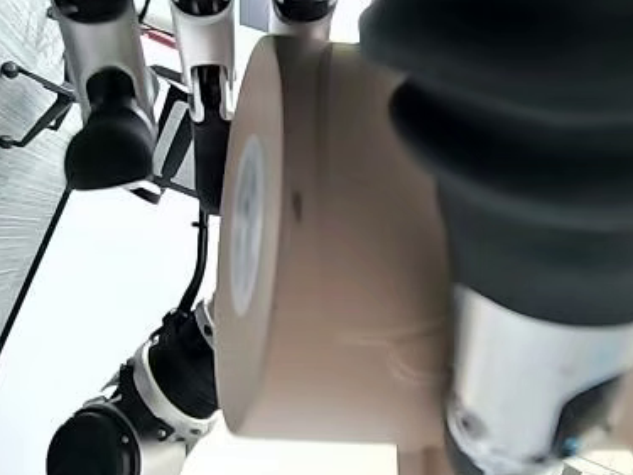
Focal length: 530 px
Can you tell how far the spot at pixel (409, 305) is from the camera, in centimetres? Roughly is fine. 8 centimetres
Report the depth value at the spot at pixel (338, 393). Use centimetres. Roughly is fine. 9 centimetres
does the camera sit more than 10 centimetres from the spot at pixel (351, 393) no
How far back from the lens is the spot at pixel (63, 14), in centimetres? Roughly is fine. 12 centimetres
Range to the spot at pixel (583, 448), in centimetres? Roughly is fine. 8 centimetres
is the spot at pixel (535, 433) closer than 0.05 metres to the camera no
